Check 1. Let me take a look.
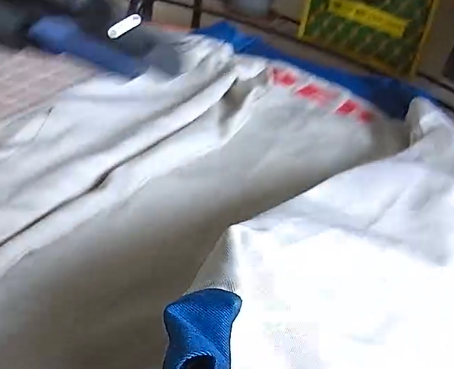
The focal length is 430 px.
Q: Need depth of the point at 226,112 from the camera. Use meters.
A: 0.410 m
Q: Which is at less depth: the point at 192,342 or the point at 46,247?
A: the point at 192,342
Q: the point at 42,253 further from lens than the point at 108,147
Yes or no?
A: no
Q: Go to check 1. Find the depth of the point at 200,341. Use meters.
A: 0.106 m
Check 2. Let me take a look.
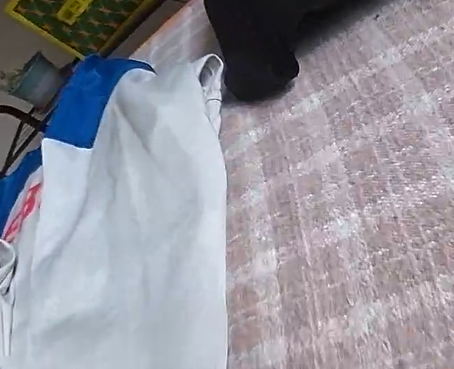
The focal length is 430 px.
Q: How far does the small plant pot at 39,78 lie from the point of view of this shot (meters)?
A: 1.042 m
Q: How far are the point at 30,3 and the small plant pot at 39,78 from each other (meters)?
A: 0.252 m
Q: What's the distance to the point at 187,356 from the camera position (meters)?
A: 0.146 m
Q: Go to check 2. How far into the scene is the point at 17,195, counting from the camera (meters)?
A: 0.510 m
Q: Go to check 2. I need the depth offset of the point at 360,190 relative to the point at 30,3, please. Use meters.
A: -0.676 m
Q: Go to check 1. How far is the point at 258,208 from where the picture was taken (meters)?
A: 0.309 m
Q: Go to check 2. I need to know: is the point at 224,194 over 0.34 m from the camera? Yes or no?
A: no
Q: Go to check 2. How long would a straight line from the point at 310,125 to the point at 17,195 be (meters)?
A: 0.440 m
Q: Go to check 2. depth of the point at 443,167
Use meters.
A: 0.139 m
